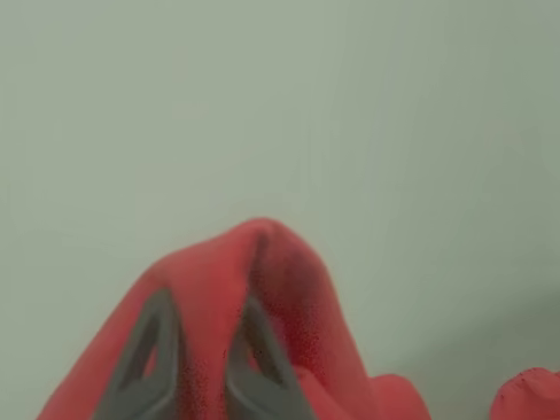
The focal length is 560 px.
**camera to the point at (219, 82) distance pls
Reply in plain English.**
The z-distance from the camera to the point at (219, 82) is 73.4 centimetres.

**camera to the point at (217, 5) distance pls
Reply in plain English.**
The z-distance from the camera to the point at (217, 5) is 72.0 centimetres.

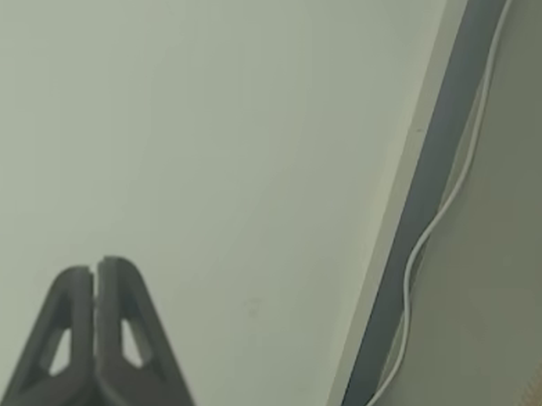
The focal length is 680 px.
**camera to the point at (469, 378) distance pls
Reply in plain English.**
The z-distance from the camera to the point at (469, 378) is 87.9 centimetres.

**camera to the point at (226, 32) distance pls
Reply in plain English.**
The z-distance from the camera to the point at (226, 32) is 75.1 centimetres.

